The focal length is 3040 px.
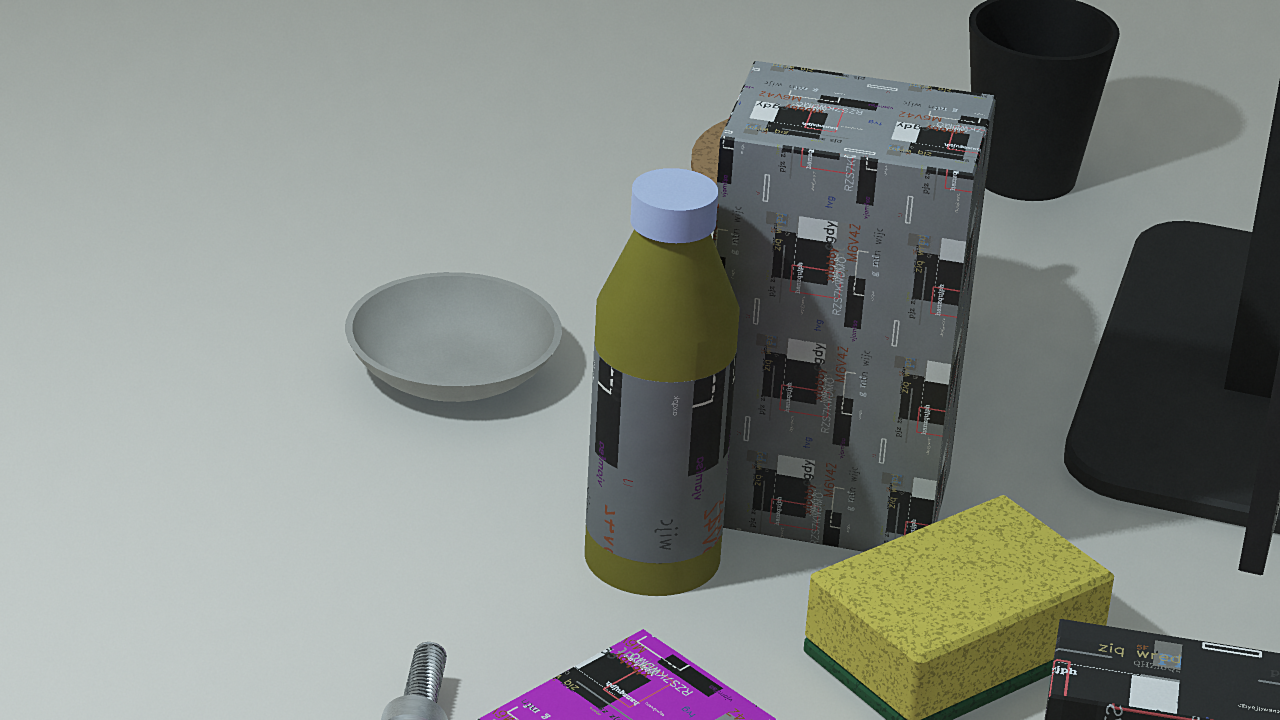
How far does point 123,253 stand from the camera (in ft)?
4.291

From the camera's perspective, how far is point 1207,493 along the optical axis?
1175 mm

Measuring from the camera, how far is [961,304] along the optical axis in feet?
3.609

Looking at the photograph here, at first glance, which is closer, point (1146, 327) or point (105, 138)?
point (1146, 327)

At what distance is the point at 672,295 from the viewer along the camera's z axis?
105.7 cm

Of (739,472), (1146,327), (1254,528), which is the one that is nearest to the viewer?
(1254,528)

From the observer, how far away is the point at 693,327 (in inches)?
41.76

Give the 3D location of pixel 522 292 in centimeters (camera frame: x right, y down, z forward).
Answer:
(-4.9, -2.8, 125.6)

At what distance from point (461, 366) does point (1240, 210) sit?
0.385m

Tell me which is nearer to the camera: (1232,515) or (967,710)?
(967,710)

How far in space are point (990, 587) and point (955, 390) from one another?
0.333ft

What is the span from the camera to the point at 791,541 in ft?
3.779

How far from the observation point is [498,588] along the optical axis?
3.667 ft

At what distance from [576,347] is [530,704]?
280 millimetres

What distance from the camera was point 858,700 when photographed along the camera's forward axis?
1.072 metres

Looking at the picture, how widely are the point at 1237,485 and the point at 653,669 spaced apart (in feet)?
0.918

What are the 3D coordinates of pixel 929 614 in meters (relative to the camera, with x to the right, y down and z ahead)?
(0.101, 0.089, 1.058)
